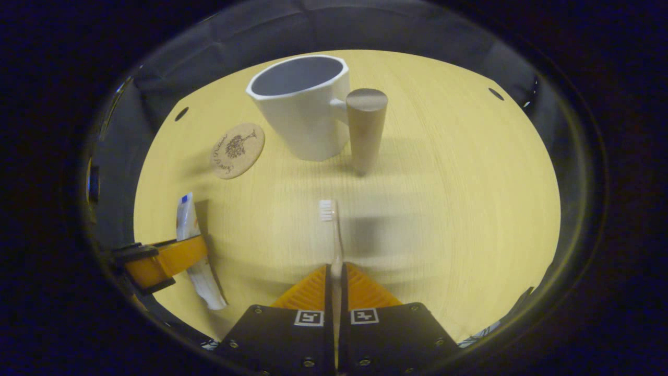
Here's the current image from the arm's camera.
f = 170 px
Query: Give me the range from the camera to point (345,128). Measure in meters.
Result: 0.169 m
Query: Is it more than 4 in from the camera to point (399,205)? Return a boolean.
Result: true
